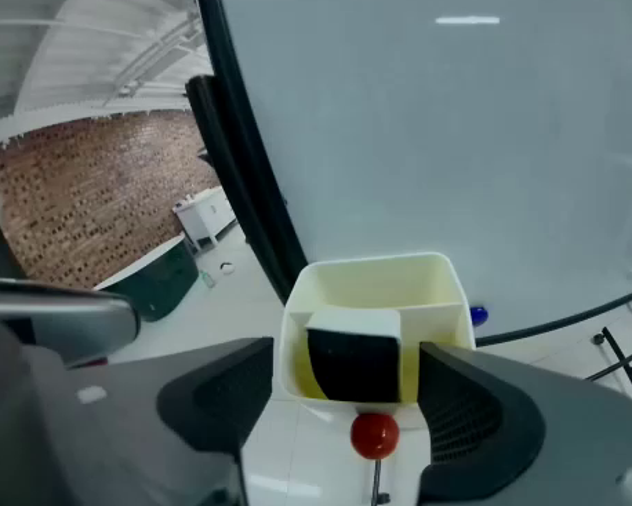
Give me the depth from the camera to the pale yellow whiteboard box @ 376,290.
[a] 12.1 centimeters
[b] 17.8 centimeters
[b] 17.8 centimeters
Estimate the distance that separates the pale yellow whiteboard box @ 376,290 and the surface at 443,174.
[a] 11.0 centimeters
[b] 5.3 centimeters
[a] 11.0 centimeters
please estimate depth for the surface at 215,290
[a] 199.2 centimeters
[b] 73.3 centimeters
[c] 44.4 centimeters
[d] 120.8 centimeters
[a] 199.2 centimeters
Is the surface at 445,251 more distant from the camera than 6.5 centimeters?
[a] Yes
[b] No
[a] Yes
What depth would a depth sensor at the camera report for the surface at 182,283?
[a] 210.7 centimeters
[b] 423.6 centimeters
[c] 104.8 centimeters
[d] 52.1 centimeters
[a] 210.7 centimeters
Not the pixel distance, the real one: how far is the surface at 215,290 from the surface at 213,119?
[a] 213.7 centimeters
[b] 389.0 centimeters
[a] 213.7 centimeters
